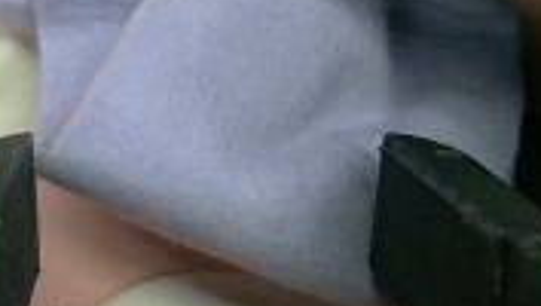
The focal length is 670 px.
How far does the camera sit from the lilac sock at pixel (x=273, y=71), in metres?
Depth: 0.102 m.
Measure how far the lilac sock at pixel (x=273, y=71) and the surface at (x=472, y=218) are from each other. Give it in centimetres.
Roughly 3.7 cm.
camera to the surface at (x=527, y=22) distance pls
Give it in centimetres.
Estimated at 15.4 cm.
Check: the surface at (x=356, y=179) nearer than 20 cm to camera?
Yes.
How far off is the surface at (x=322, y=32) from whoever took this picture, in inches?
Roughly 4.2 in from the viewpoint.
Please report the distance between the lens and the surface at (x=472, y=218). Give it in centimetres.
Its depth is about 8.0 cm.
